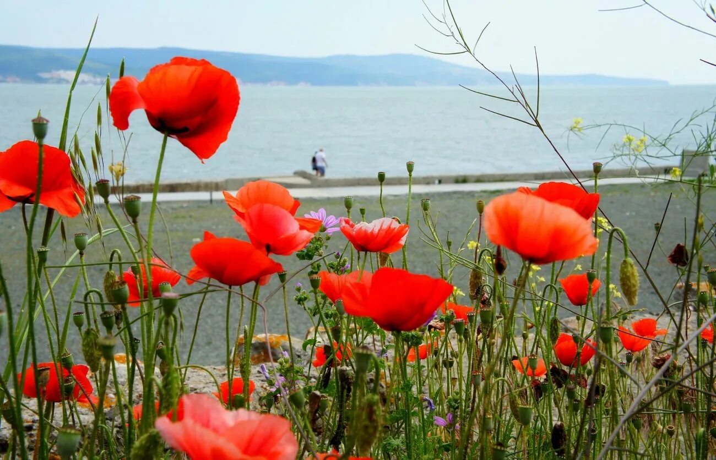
What's the camera depth reading for the orange-red poppy flower at (181,103)?
=> 21 inches.
